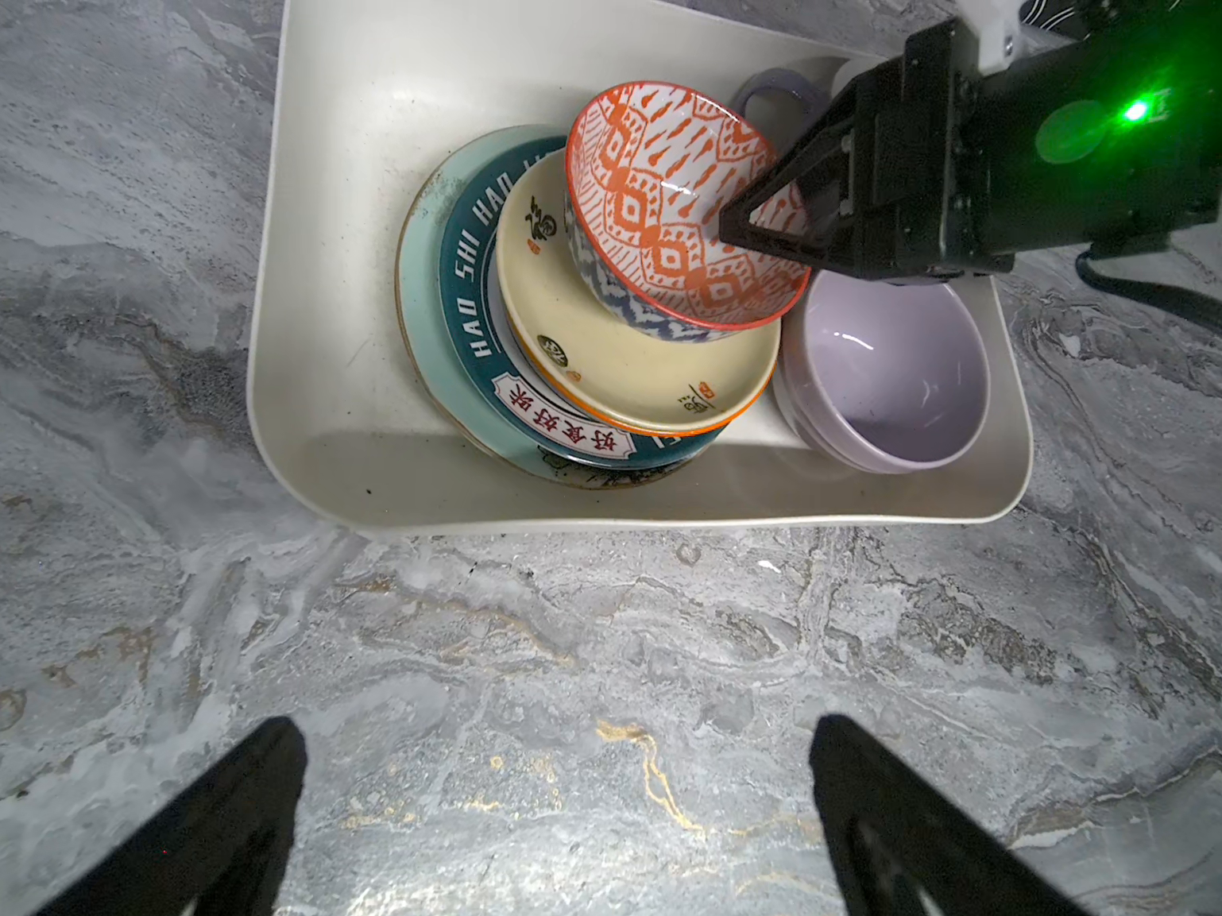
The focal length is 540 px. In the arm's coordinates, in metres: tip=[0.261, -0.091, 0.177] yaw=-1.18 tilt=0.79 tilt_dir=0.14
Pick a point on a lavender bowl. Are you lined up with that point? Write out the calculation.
Lavender bowl: at (892, 372)
Where the gripper would land if it went straight down: (471, 673)
Gap right in the picture ≈ 0.239 m
Gap up in the picture ≈ 0.152 m
Picture right, in the arm's axes = (cos(yaw), sin(yaw)) = (cos(-1.18), sin(-1.18)) = (0.381, -0.925)
Picture up, in the arm's axes = (-sin(yaw), cos(yaw)) = (0.925, 0.381)
Move = gap right × picture right + gap up × picture up = 0.239 × (0.381, -0.925) + 0.152 × (0.925, 0.381) = (0.232, -0.163) m
Goal = tip + move = (0.261, -0.091) + (0.232, -0.163) = (0.493, -0.254) m
Length of the move = √(0.232² + (-0.163)²) = 0.284 m
Lined up (within 0.02 m)? 0.284 ≥ 0.02, so no
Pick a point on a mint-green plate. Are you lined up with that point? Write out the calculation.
Mint-green plate: at (419, 330)
Where the gripper would land if it went straight down: (471, 673)
Gap right in the picture ≈ -0.034 m
Gap up in the picture ≈ 0.147 m
Picture right, in the arm's axes = (cos(yaw), sin(yaw)) = (cos(-1.18), sin(-1.18)) = (0.381, -0.925)
Picture up, in the arm's axes = (-sin(yaw), cos(yaw)) = (0.925, 0.381)
Move = gap right × picture right + gap up × picture up = -0.034 × (0.381, -0.925) + 0.147 × (0.925, 0.381) = (0.123, 0.087) m
Goal = tip + move = (0.261, -0.091) + (0.123, 0.087) = (0.384, -0.004) m
Length of the move = √(0.123² + 0.087²) = 0.151 m
Lined up (within 0.02 m)? 0.151 ≥ 0.02, so no
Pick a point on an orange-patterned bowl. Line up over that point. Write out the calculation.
Orange-patterned bowl: at (654, 189)
Where the gripper would land if it went straight down: (471, 673)
Gap right in the picture ≈ 0.079 m
Gap up in the picture ≈ 0.221 m
Picture right, in the arm's axes = (cos(yaw), sin(yaw)) = (cos(-1.18), sin(-1.18)) = (0.381, -0.925)
Picture up, in the arm's axes = (-sin(yaw), cos(yaw)) = (0.925, 0.381)
Move = gap right × picture right + gap up × picture up = 0.079 × (0.381, -0.925) + 0.221 × (0.925, 0.381) = (0.235, 0.011) m
Goal = tip + move = (0.261, -0.091) + (0.235, 0.011) = (0.496, -0.080) m
Length of the move = √(0.235² + 0.011²) = 0.235 m
Lined up already (within 0.02 m)? 0.235 ≥ 0.02, so no
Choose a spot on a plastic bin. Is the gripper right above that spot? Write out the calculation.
Plastic bin: at (322, 247)
Where the gripper would land if it went straight down: (471, 673)
Gap right in the picture ≈ -0.085 m
Gap up in the picture ≈ 0.194 m
Picture right, in the arm's axes = (cos(yaw), sin(yaw)) = (cos(-1.18), sin(-1.18)) = (0.381, -0.925)
Picture up, in the arm's axes = (-sin(yaw), cos(yaw)) = (0.925, 0.381)
Move = gap right × picture right + gap up × picture up = -0.085 × (0.381, -0.925) + 0.194 × (0.925, 0.381) = (0.147, 0.153) m
Goal = tip + move = (0.261, -0.091) + (0.147, 0.153) = (0.408, 0.062) m
Length of the move = √(0.147² + 0.153²) = 0.212 m
Lined up (within 0.02 m)? 0.212 ≥ 0.02, so no
